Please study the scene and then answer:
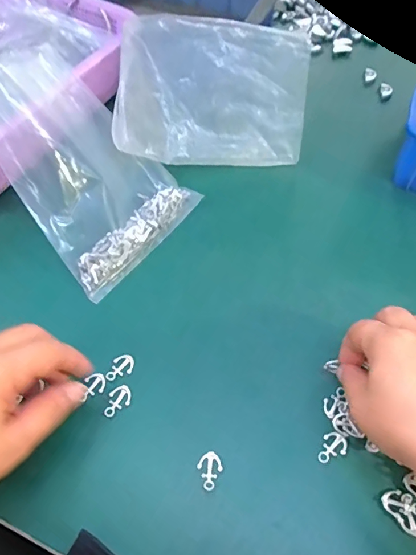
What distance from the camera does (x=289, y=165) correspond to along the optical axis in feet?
1.503

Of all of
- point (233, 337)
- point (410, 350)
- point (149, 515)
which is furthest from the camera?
point (233, 337)

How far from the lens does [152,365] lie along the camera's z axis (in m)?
0.343

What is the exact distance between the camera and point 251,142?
0.443 meters

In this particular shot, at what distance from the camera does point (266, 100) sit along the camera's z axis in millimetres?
426

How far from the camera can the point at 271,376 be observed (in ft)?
1.120

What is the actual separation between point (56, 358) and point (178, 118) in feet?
0.872

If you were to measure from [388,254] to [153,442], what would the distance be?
0.264m

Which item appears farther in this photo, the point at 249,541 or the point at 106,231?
the point at 106,231

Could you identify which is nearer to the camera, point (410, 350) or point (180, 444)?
point (410, 350)

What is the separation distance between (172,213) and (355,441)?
0.813 feet

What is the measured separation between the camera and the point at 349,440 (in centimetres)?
31.0

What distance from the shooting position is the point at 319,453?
30.6 centimetres

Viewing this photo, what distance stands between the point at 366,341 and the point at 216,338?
0.406ft

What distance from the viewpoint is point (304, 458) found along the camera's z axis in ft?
1.001

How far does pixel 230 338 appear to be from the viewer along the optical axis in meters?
0.361

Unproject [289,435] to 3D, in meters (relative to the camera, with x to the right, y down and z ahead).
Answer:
(0.058, 0.113, 0.314)

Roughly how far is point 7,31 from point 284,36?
289mm

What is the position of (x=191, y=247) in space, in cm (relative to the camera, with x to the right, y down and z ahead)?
(-1.6, -2.8, 40.6)

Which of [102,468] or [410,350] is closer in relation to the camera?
[410,350]

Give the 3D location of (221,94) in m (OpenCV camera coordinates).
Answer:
(0.013, -0.176, 0.424)

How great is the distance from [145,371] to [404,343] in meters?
0.186

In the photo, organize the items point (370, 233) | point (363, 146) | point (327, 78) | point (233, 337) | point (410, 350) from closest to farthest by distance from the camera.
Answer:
point (410, 350) < point (233, 337) < point (370, 233) < point (363, 146) < point (327, 78)
